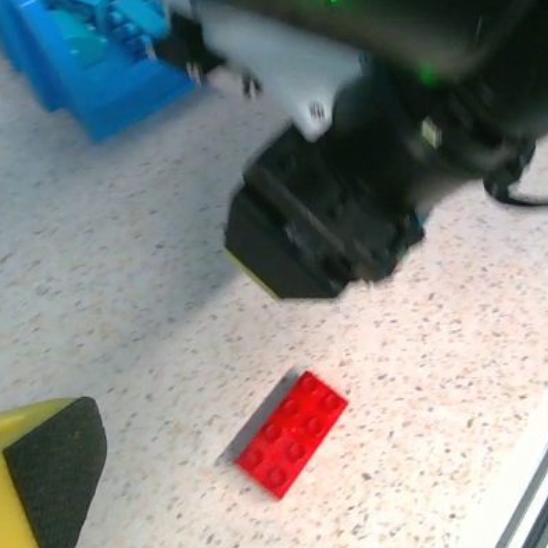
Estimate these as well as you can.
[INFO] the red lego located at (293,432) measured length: 6.2 cm
